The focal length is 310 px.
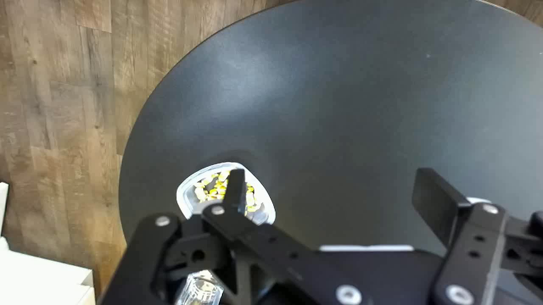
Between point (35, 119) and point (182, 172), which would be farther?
point (35, 119)

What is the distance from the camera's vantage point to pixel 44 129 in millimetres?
1545

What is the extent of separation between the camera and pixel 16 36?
4.427 ft

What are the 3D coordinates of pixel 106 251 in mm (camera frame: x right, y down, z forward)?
(-1002, 592, 1869)

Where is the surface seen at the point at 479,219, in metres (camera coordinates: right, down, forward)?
(0.071, 0.023, 0.107)

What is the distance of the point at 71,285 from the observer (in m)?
1.877

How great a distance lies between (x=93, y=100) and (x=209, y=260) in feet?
5.212

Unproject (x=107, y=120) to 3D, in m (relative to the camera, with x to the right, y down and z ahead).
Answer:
(-0.791, -0.159, 1.489)

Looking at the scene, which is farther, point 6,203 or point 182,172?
point 6,203

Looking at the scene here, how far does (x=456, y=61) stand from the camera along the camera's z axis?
490 mm

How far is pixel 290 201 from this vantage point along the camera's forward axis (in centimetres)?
64.4

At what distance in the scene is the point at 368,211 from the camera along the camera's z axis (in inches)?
24.80

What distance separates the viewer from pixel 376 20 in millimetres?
479

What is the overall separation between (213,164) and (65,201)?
1.535 m

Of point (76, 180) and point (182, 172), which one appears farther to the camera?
point (76, 180)

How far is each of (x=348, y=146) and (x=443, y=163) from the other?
173mm

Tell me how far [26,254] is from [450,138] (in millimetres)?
2402

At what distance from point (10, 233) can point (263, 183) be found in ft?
6.697

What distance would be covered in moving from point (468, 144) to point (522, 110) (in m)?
0.092

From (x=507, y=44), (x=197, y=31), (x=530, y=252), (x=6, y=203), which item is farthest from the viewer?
(x=6, y=203)

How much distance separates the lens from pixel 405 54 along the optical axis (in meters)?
0.495

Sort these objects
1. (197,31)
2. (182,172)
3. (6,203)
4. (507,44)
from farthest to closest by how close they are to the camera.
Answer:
(6,203), (197,31), (182,172), (507,44)

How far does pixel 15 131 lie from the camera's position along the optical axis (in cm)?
156.5
